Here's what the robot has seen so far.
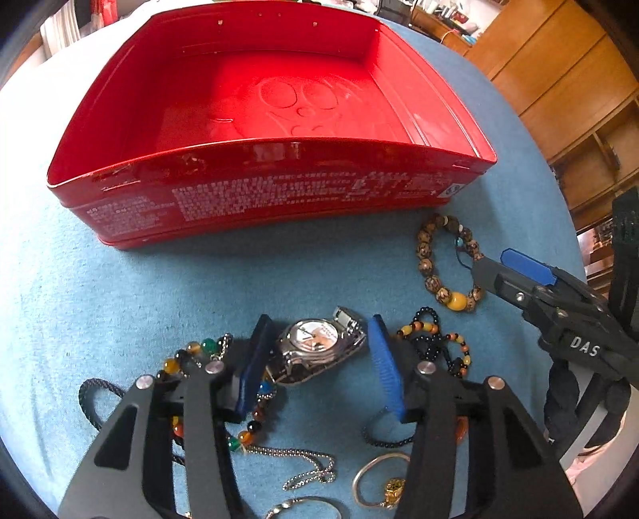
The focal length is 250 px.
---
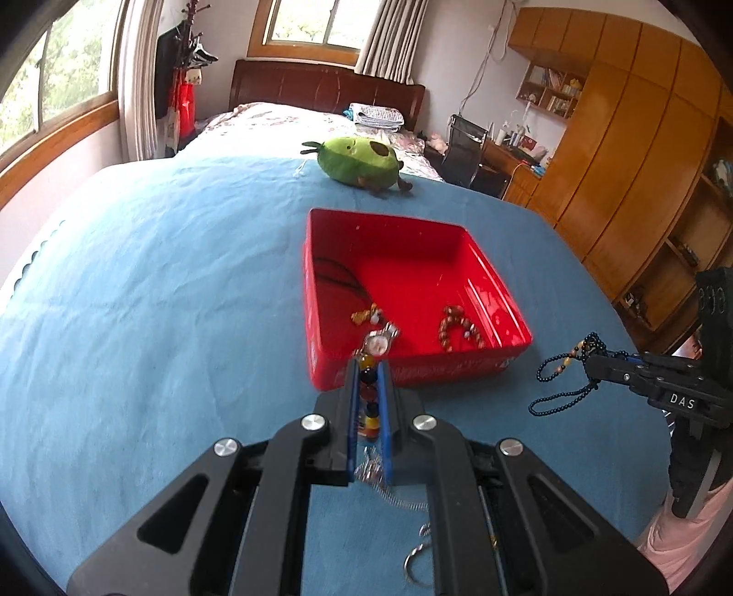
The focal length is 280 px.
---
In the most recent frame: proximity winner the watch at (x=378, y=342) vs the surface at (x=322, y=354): The surface at (x=322, y=354).
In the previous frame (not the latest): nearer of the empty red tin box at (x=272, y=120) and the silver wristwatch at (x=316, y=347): The silver wristwatch.
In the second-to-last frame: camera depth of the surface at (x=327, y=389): 117 mm.
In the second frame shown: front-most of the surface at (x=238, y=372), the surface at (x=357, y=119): The surface at (x=238, y=372).
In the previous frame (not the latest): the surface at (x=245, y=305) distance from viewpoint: 118 mm.
